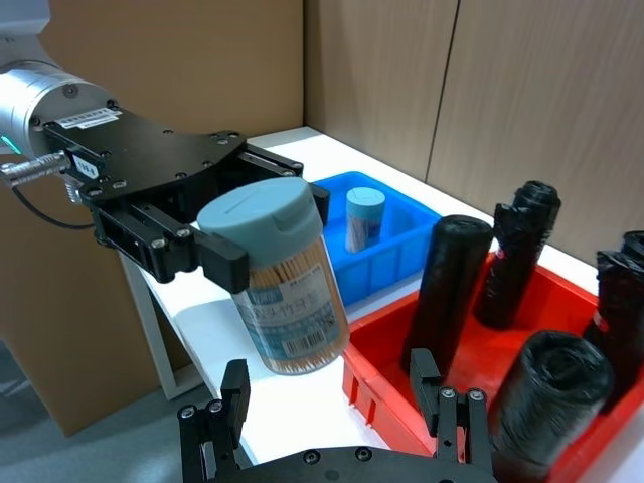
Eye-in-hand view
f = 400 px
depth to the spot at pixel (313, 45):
859 mm
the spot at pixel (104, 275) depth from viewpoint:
817 mm
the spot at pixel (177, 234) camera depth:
148 mm
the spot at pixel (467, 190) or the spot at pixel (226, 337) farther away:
The spot at pixel (467, 190)
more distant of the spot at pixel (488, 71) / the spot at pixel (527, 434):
The spot at pixel (488, 71)
